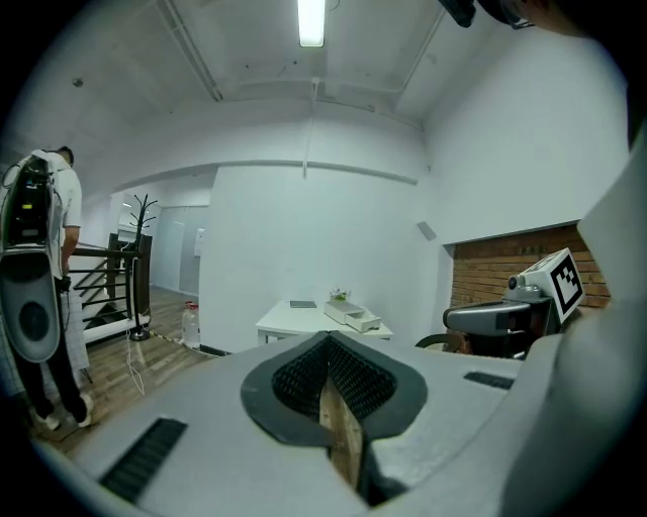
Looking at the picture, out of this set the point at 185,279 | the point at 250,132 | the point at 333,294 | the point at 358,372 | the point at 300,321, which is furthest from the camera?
the point at 185,279

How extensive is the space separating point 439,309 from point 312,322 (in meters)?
1.30

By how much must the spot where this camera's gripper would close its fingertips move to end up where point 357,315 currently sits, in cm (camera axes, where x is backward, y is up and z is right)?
(-87.0, -34.1, 21.4)

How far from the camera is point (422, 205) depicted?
144.9 centimetres

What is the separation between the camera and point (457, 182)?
1.09 m

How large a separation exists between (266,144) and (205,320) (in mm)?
2043

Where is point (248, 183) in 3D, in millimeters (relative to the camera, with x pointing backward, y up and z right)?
(-1427, 788, -807)

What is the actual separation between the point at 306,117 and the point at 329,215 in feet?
4.20

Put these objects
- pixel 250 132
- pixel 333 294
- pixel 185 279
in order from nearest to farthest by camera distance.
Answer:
pixel 333 294 < pixel 250 132 < pixel 185 279

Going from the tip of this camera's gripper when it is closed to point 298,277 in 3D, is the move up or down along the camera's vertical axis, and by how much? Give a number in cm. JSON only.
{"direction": "down", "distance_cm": 13.3}

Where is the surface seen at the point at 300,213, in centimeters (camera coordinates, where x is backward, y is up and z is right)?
(-143.9, 42.7, -22.9)

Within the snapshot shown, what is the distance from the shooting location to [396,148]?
1468 millimetres

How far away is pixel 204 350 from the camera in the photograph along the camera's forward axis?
52.46 inches

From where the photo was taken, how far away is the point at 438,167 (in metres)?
1.33

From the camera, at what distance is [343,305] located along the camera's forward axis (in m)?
1.09

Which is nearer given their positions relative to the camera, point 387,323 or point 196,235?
point 387,323

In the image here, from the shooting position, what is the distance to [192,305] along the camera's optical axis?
1.44 meters

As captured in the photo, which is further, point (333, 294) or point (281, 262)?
point (281, 262)

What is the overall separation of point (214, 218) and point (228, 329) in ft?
3.89

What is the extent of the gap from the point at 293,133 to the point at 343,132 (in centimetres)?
55.8

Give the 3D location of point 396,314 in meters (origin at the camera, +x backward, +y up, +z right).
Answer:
(-1.430, -0.590, 0.744)

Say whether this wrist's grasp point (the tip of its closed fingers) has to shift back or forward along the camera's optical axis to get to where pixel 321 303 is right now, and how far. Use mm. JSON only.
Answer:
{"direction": "forward", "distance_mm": 1294}

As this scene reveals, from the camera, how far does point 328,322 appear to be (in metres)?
0.94

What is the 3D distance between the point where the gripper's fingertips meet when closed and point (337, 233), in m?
1.37

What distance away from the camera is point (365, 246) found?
4.769 feet

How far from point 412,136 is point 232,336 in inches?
125.61

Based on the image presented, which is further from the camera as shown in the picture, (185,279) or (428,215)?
(185,279)
